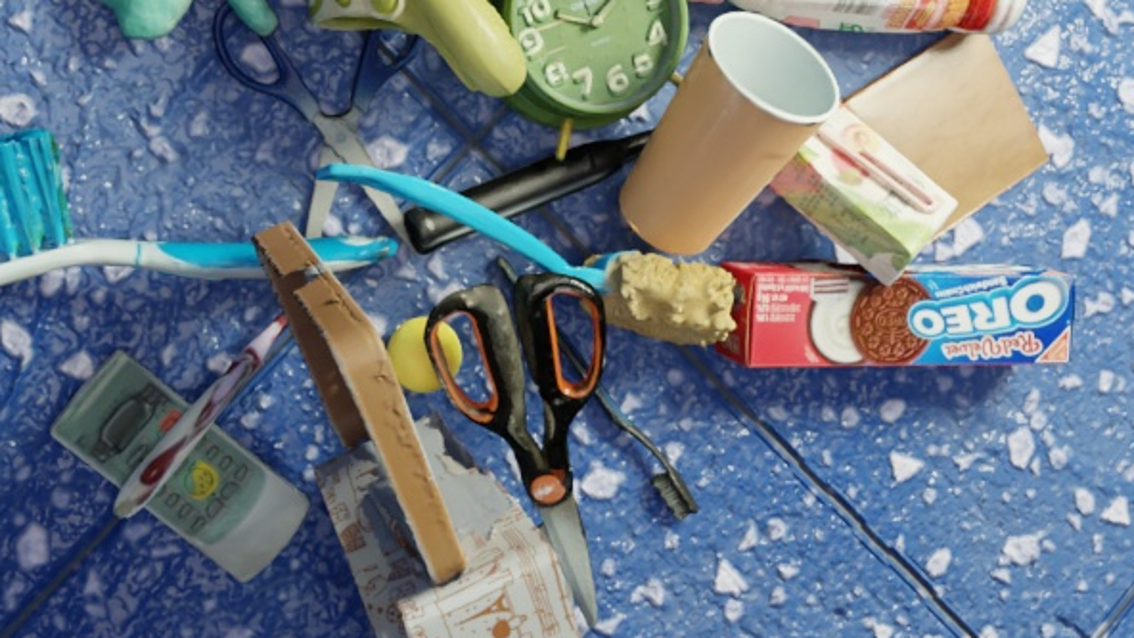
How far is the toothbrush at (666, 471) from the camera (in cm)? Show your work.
Edges: (505, 259), (686, 517)
Actual size across the line of sight ≈ 17.7 cm
Size in the image = sqrt((686 - 505)^2 + (517 - 259)^2) = 315 px
Focal length ≈ 1760 px
Distance = focal length * actual size / size in the image = 1760 * 17.7 / 315 = 98.9 cm
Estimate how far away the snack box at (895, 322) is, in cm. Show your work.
Edges: (734, 315), (1074, 315)
Actual size across the line of sight ≈ 19.7 cm
Size in the image = 1074 - 734 = 340 px
Distance = focal length * actual size / size in the image = 1760 * 19.7 / 340 = 102.0 cm
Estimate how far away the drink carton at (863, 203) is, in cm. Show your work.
Edges: (804, 142), (926, 246)
Actual size across the line of sight ≈ 9.0 cm
Size in the image = sqrt((926 - 804)^2 + (246 - 142)^2) = 160 px
Distance = focal length * actual size / size in the image = 1760 * 9.0 / 160 = 99.0 cm
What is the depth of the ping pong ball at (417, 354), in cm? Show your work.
Edges: (424, 316), (424, 394)
Actual size across the line of sight ≈ 4.2 cm
Size in the image = 394 - 316 = 78 px
Distance = focal length * actual size / size in the image = 1760 * 4.2 / 78 = 94.8 cm
